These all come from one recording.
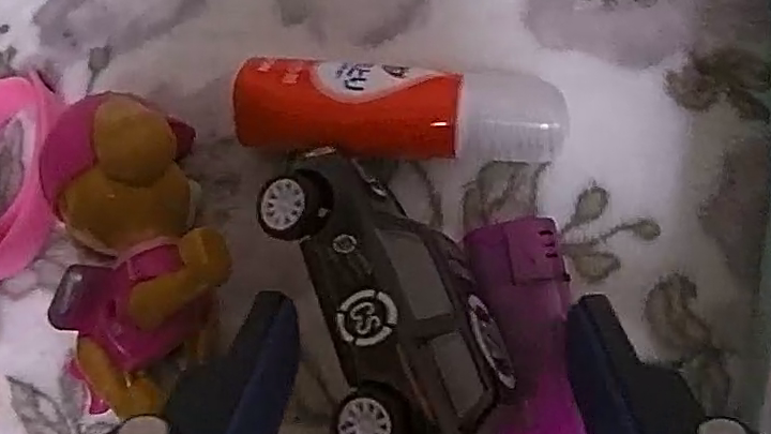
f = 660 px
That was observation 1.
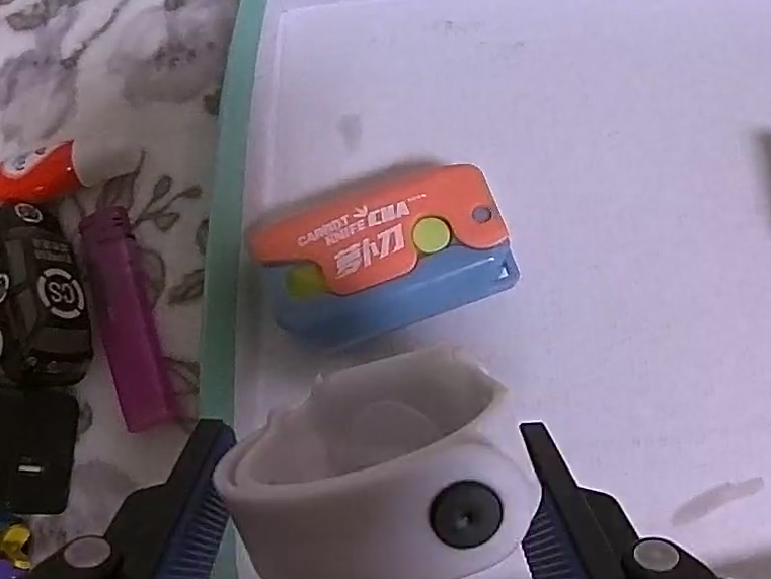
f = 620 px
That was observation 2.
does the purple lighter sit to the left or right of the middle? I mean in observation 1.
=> right
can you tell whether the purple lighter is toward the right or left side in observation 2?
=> left
